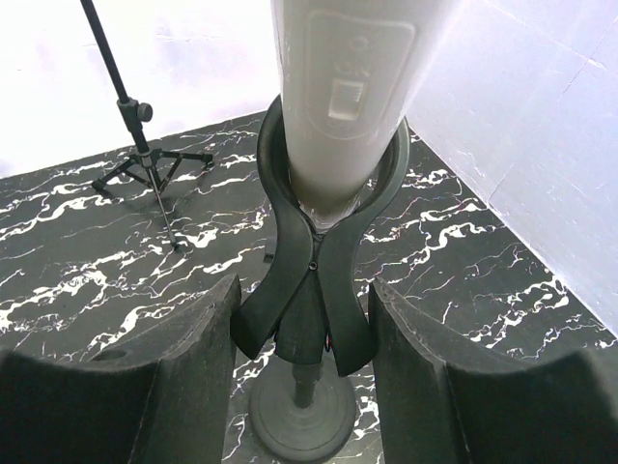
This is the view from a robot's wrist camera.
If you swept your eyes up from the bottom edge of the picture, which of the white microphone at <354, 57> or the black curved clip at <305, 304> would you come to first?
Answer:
the black curved clip
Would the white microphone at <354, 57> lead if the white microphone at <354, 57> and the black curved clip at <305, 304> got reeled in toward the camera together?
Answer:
yes
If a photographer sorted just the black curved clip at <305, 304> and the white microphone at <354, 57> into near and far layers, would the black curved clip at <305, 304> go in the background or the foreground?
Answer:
the background
